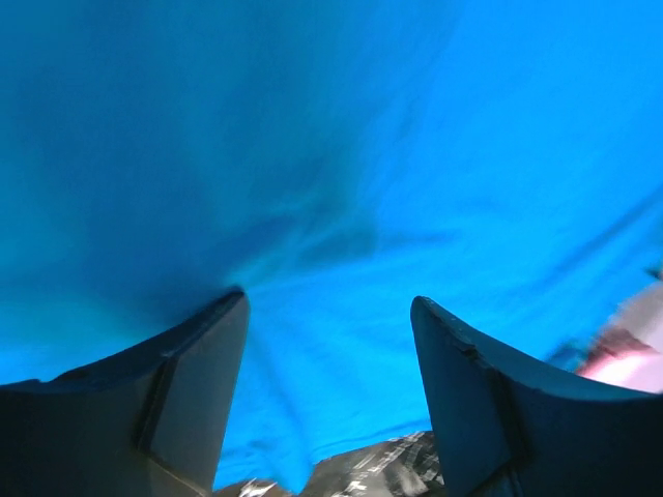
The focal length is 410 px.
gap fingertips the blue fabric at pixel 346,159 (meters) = 0.053
